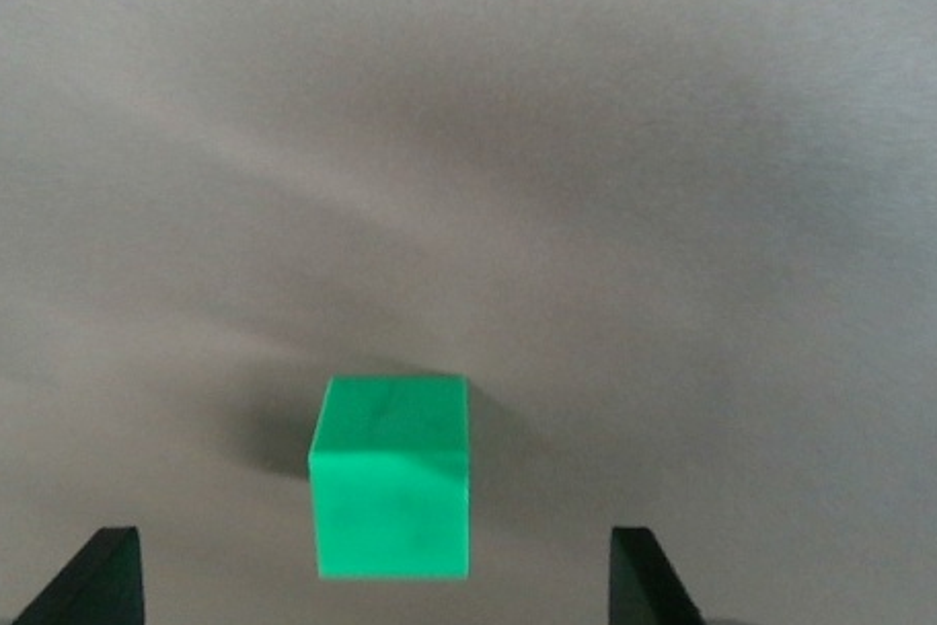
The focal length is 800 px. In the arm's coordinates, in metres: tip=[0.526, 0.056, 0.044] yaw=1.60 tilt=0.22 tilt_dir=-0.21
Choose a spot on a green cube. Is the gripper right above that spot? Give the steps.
Green cube: at (395, 471)
Going straight down, the gripper lands at: (378, 573)
Offset right in the image ≈ 0.005 m
Offset up in the image ≈ 0.024 m
Image right, in the arm's axes = (cos(yaw), sin(yaw)) = (cos(1.60), sin(1.60)) = (-0.029, 1.000)
Image up, in the arm's axes = (-sin(yaw), cos(yaw)) = (-1.000, -0.029)
Move = offset right × image right + offset up × image up = 0.005 × (-0.029, 1.000) + 0.024 × (-1.000, -0.029) = (-0.024, 0.004) m
Target = tip + move = (0.526, 0.056) + (-0.024, 0.004) = (0.502, 0.060) m
Length of the move = √((-0.024)² + 0.004²) = 0.024 m
Lined up (within 0.02 m)? 0.024 ≥ 0.02, so no
